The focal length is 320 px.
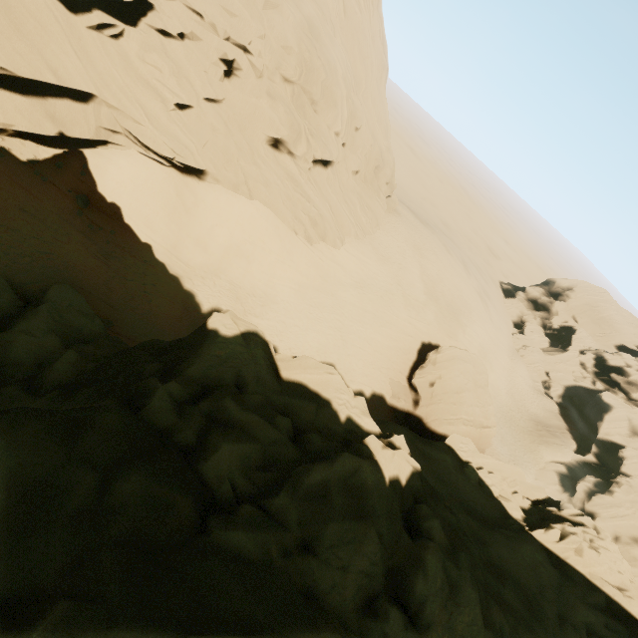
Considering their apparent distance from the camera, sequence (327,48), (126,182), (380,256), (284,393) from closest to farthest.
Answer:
(284,393), (126,182), (327,48), (380,256)

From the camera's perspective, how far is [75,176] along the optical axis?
17516 millimetres

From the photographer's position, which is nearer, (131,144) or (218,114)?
(131,144)

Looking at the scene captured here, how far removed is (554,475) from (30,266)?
161 ft

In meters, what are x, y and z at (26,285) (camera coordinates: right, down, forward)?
(-12.68, -1.45, 13.82)

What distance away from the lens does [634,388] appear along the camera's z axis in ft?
159

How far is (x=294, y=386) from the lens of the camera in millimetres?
9438

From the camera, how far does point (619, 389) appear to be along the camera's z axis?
1975 inches

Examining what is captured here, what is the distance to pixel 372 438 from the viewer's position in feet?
25.7

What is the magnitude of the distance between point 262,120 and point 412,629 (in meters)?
26.3

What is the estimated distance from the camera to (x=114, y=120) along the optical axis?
17.6m

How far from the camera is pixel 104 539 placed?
3.58 meters

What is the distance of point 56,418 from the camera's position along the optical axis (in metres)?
4.65

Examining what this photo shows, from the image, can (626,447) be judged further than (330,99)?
Yes

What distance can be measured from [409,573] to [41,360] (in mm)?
12477

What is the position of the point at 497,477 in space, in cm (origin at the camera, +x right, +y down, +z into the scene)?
(1017, 898, 1812)

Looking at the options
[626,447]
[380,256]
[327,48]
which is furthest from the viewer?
[626,447]

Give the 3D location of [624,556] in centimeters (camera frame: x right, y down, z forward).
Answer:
(2689, 2093, 2808)

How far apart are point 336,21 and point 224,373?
30.4 m

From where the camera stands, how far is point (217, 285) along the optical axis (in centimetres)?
2288

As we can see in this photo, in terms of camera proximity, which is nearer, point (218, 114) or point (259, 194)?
point (218, 114)

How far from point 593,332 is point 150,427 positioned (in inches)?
3221

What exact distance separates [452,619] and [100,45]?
84.6 ft
